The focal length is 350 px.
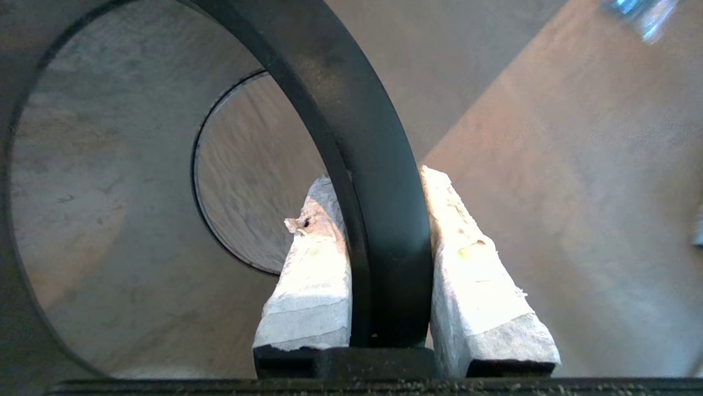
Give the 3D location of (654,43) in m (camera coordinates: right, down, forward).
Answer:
(0.608, -0.315, 0.706)

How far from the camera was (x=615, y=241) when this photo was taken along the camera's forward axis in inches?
28.00

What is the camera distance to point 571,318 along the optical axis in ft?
2.293

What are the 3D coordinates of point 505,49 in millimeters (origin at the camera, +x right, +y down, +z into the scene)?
(289, -285, 667)

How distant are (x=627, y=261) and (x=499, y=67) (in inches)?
18.63

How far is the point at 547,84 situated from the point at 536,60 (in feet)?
0.171

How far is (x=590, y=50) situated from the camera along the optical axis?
69.2cm

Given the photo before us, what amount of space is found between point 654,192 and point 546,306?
32.4cm

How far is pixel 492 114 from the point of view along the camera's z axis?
0.672m

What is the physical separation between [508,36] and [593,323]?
589 mm

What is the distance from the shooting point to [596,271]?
27.77 inches

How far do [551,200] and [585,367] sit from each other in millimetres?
342

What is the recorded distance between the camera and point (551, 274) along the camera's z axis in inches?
27.34

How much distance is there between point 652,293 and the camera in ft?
2.379

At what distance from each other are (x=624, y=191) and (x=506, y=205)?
0.247 metres

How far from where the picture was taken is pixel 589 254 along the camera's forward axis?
70.1 cm

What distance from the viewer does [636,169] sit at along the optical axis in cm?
70.8

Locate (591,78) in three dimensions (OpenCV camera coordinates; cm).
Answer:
(47.4, -24.0, 69.4)
